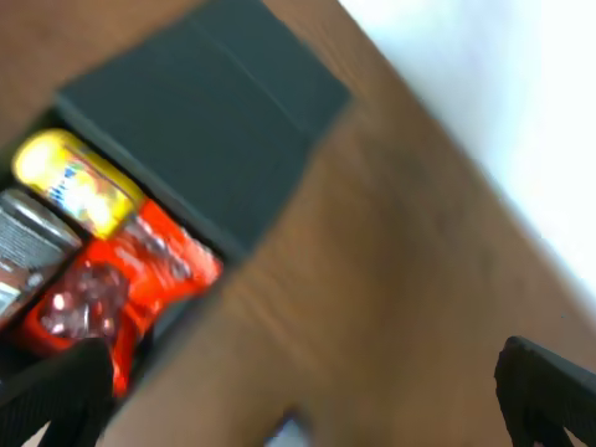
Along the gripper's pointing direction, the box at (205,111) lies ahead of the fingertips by 0.324 m.
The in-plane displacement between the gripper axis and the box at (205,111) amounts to 0.092 m to the left and 0.007 m up.
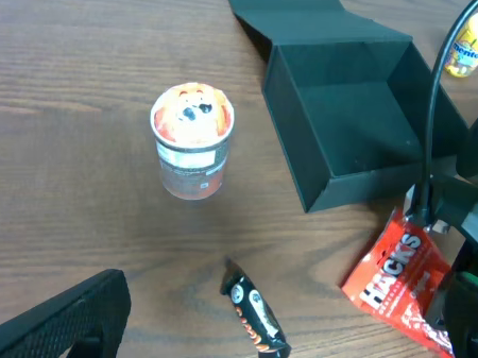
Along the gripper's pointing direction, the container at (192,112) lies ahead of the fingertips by 0.221 m.
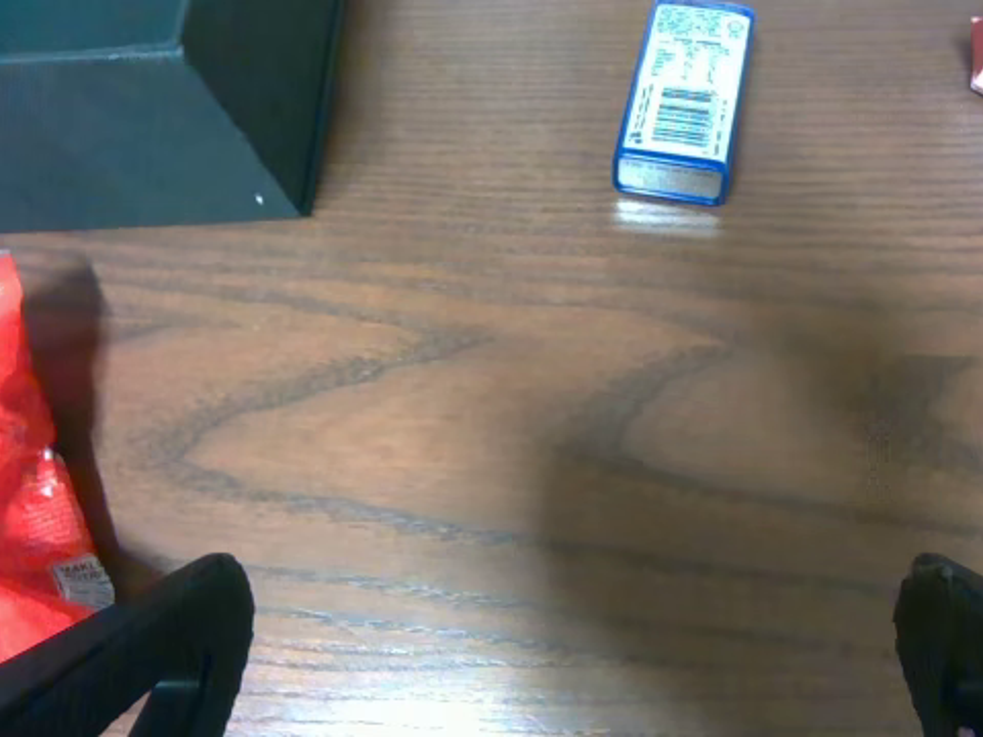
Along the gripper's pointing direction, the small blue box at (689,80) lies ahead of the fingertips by 0.181 m.
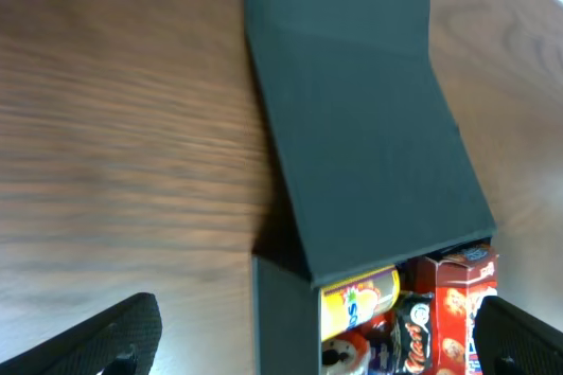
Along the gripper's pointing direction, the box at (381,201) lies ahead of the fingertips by 0.140 m.
